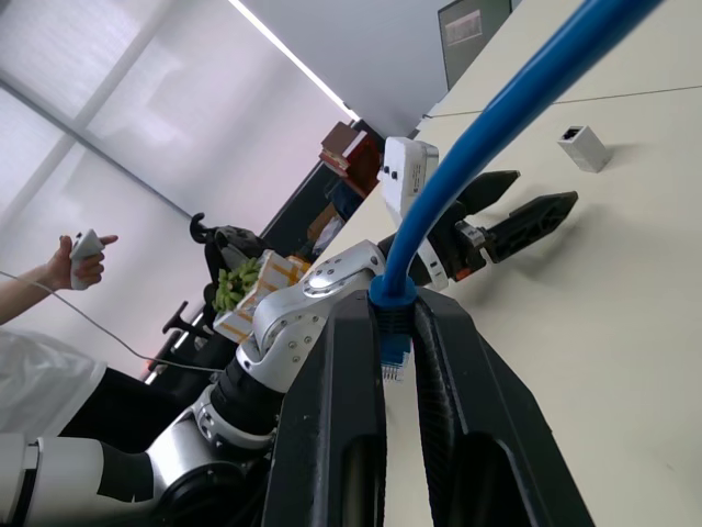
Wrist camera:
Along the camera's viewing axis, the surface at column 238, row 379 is 13in out.
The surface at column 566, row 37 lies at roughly 2in from the camera.
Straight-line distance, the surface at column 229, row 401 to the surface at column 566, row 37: 13in.
